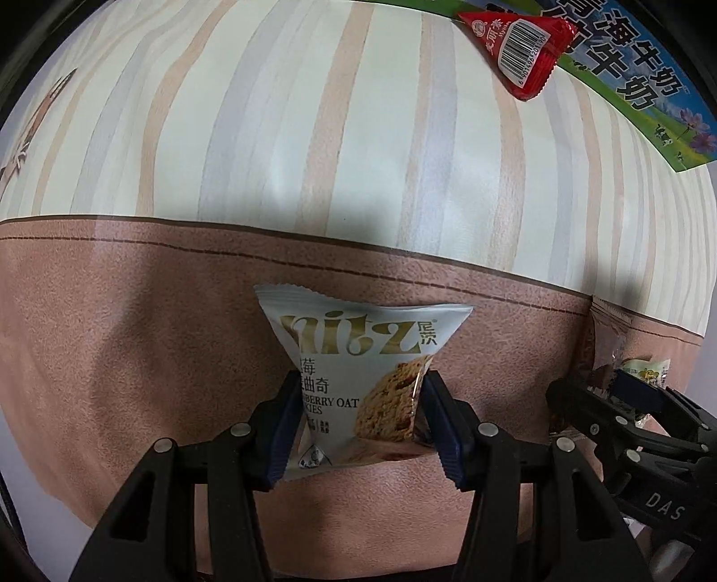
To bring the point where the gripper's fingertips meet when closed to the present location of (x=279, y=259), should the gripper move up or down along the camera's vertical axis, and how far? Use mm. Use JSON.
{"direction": "up", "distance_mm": 53}

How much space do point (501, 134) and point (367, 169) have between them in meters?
0.068

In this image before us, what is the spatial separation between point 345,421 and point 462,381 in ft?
0.202

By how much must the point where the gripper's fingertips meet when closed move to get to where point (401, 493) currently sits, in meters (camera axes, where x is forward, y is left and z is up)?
(0.003, -0.024, -0.076)

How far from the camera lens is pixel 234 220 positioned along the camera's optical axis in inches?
4.04

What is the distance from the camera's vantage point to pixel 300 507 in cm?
12.9

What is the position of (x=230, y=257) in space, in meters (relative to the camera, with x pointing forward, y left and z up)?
(0.106, 0.055, 0.020)

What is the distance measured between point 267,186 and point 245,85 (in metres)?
0.053

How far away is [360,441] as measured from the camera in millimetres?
94

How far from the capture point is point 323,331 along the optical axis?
9.5 cm

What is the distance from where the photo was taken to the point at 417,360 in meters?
0.095

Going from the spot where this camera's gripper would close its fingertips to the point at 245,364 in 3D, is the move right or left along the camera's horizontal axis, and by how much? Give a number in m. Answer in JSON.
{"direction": "left", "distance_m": 0.052}

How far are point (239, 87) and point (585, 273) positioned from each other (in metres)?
0.197

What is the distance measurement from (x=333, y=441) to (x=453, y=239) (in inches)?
3.74

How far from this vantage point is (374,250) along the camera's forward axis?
0.109 m

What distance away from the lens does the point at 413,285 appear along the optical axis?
113 mm

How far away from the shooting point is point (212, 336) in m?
0.111

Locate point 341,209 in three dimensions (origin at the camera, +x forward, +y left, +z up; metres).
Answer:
(0.105, 0.008, 0.038)

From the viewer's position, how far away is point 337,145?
0.098m

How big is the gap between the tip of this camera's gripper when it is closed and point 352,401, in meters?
0.038

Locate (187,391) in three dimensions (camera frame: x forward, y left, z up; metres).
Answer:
(0.114, 0.087, -0.044)

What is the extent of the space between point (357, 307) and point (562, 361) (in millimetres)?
127
